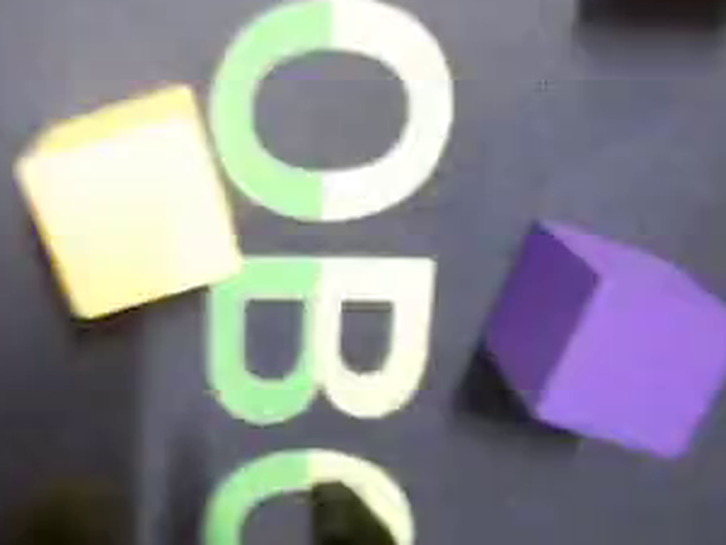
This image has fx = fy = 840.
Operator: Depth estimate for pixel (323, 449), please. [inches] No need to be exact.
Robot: Estimated at 7 in.
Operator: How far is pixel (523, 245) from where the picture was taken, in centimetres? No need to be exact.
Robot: 16 cm from the camera.
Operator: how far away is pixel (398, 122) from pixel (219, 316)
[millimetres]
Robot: I'd say 48 mm.
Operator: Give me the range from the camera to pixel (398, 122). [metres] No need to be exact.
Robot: Close to 0.14 m.
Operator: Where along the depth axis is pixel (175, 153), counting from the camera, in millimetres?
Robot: That's 116 mm.
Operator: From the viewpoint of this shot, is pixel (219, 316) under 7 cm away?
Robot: No
